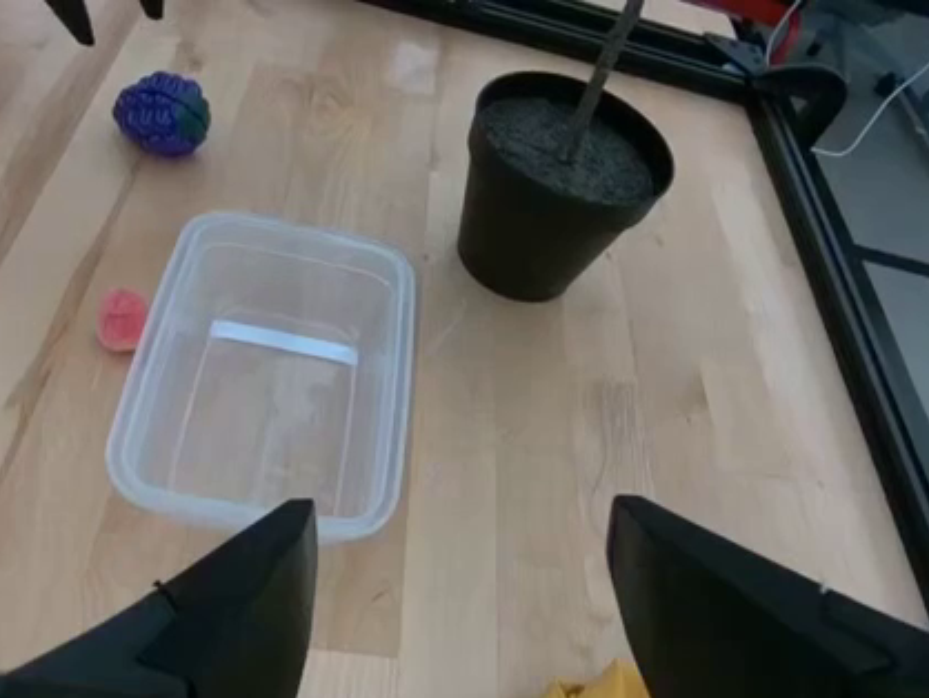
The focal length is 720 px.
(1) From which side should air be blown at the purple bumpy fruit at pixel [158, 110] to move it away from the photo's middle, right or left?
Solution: Right.
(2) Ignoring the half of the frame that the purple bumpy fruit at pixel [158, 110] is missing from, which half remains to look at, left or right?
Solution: Left.
